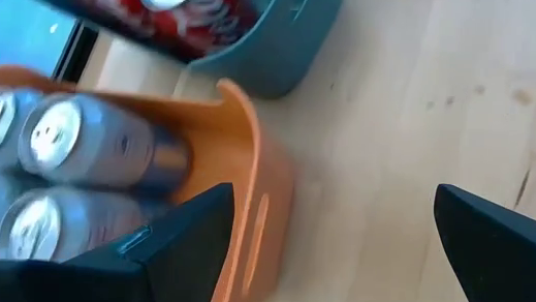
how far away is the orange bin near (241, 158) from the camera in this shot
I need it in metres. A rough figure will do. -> 0.32 m.
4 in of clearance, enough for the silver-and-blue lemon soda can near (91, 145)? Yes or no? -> Yes.
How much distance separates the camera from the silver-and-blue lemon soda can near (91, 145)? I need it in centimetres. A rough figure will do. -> 23 cm.
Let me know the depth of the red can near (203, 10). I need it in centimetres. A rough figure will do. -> 24 cm.
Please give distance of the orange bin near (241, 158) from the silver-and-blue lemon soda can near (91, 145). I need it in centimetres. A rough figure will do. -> 13 cm.
